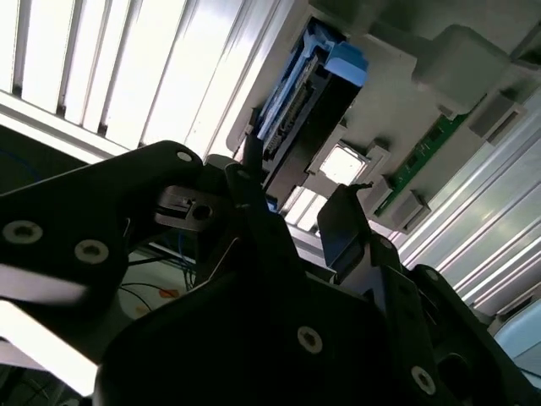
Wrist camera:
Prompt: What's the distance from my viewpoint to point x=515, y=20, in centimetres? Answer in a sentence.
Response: In camera coordinates, point x=515, y=20 has a depth of 24.4 cm.

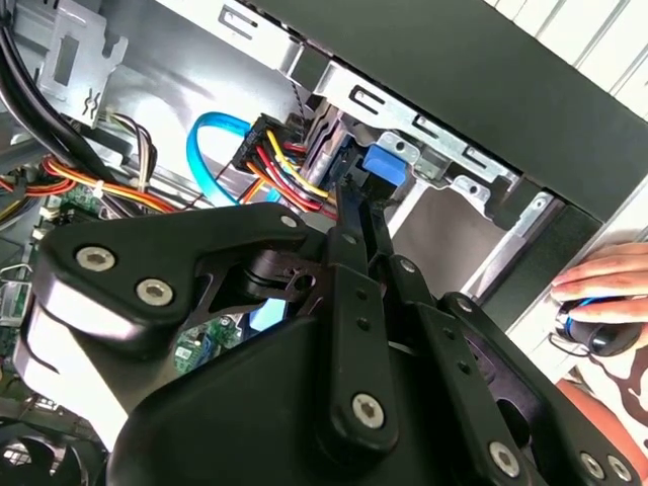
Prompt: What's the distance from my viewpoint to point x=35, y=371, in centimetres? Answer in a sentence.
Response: In camera coordinates, point x=35, y=371 has a depth of 7.7 cm.

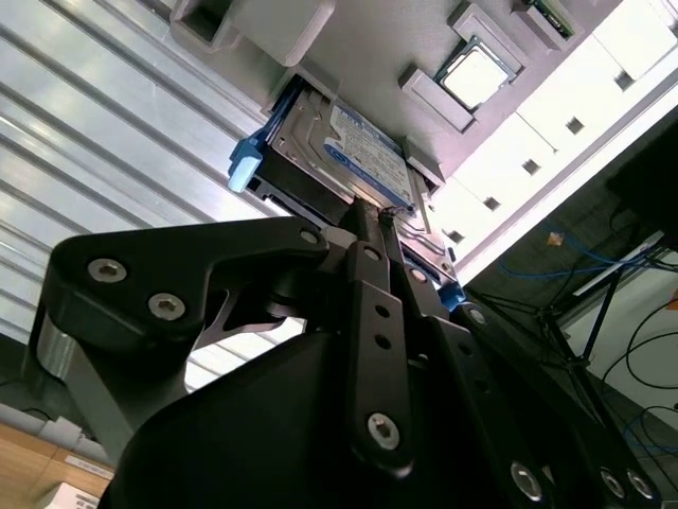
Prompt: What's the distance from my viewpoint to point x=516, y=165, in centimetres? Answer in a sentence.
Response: In camera coordinates, point x=516, y=165 has a depth of 31.9 cm.

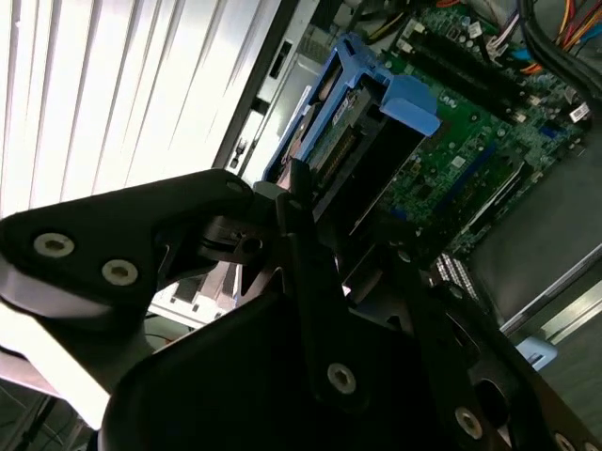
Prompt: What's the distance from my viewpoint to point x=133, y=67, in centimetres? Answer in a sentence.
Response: In camera coordinates, point x=133, y=67 has a depth of 42.4 cm.

